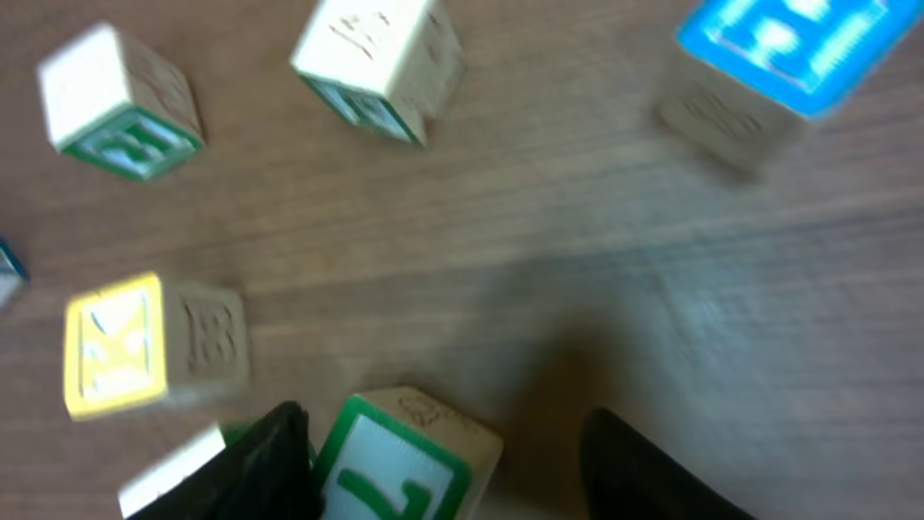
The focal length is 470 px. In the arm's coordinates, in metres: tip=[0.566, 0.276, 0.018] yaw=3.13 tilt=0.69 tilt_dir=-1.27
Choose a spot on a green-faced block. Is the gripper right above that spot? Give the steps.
Green-faced block: at (397, 470)
Spot straight below the gripper: (456, 430)
Gap right in the image ≈ -0.007 m
Gap up in the image ≈ -0.005 m
Image right, in the arm's axes = (cos(yaw), sin(yaw)) = (cos(3.13), sin(3.13)) = (-1.000, 0.012)
Image up, in the arm's axes = (-sin(yaw), cos(yaw)) = (-0.012, -1.000)
Move = gap right * image right + gap up * image up = -0.007 * (-1.000, 0.012) + (-0.005) * (-0.012, -1.000) = (0.007, 0.005) m
Goal = tip + move = (0.566, 0.276) + (0.007, 0.005) = (0.573, 0.281) m
Length of the move = sqrt(0.007^2 + 0.005^2) = 0.009 m
Lined up (within 0.02 m)? 0.009 < 0.02, so yes
